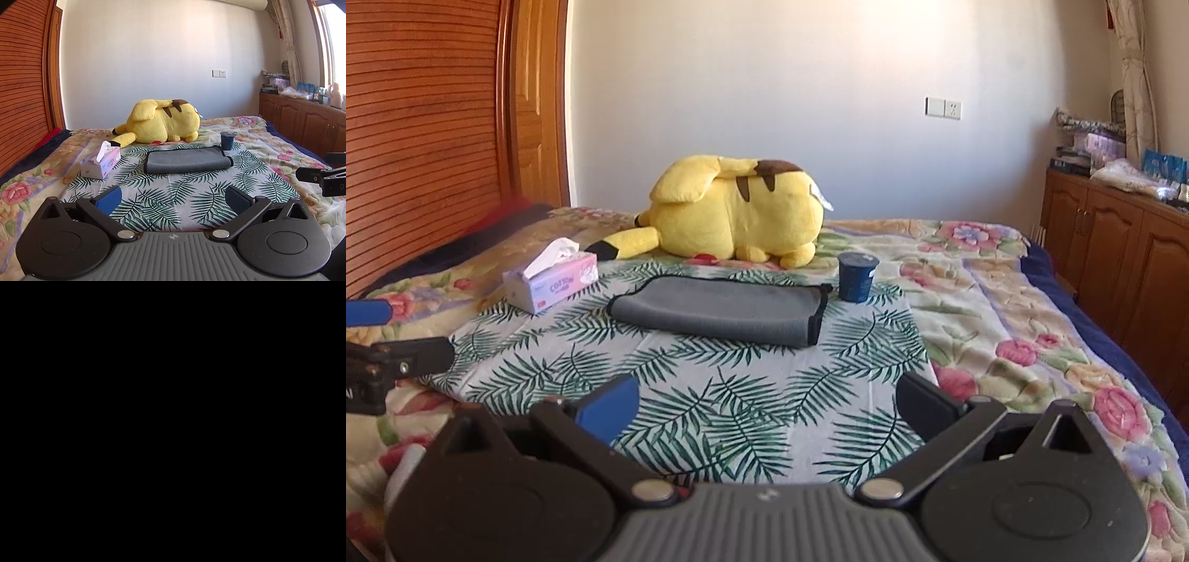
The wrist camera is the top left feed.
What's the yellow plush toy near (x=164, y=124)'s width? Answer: 8.7 in
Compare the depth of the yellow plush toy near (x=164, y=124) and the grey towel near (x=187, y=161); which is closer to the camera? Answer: the grey towel
